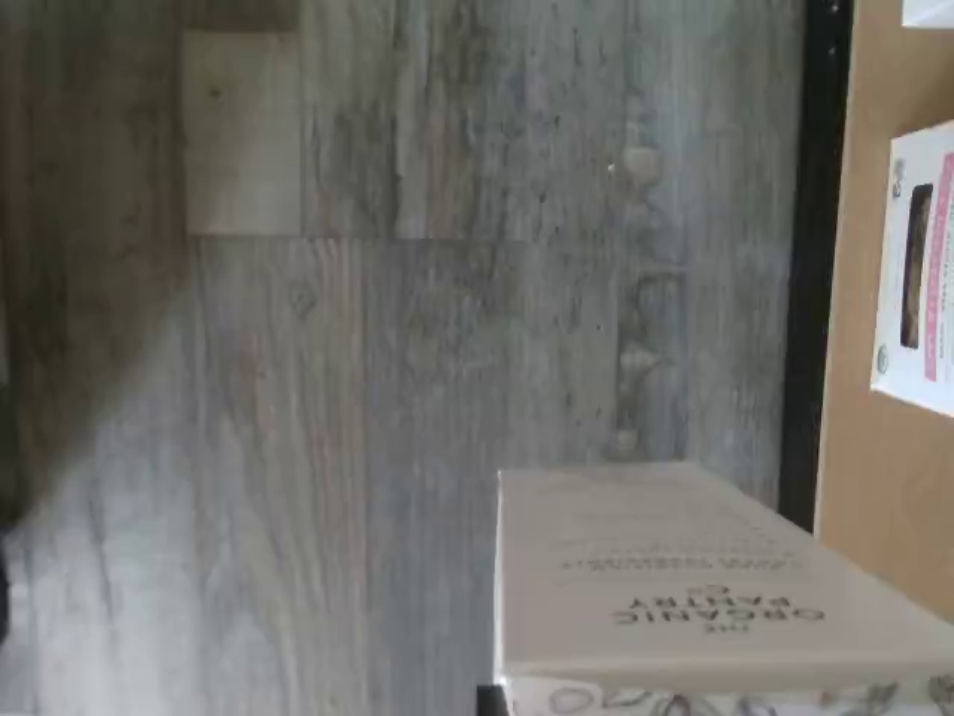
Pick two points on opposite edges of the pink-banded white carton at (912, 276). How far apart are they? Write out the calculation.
Real size ~ 12.0 cm
Opposite edges: (912, 133), (912, 403)
Apparent size = 403 - 133 = 270 px
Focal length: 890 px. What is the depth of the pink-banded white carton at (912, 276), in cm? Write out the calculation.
Distance from the camera = focal length * real size / apparent size = 890 * 12.0 / 270 = 39.6 cm
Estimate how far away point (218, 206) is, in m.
0.49
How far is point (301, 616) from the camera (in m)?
0.53
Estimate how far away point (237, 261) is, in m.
0.50
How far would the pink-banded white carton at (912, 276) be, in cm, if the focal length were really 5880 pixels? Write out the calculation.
Distance from the camera = focal length * real size / apparent size = 5880 * 12.0 / 270 = 261.3 cm
